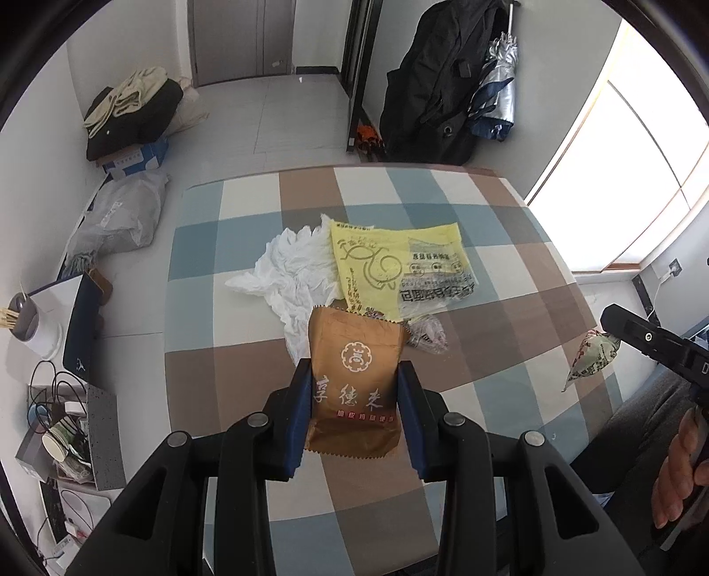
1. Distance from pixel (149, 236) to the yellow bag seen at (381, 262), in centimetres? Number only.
82.3
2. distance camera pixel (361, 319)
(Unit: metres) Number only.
0.118
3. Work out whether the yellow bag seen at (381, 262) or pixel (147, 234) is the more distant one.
pixel (147, 234)
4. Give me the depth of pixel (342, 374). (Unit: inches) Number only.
4.3
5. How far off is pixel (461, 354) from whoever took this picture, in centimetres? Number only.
20.8
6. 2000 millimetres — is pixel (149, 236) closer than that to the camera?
Yes.
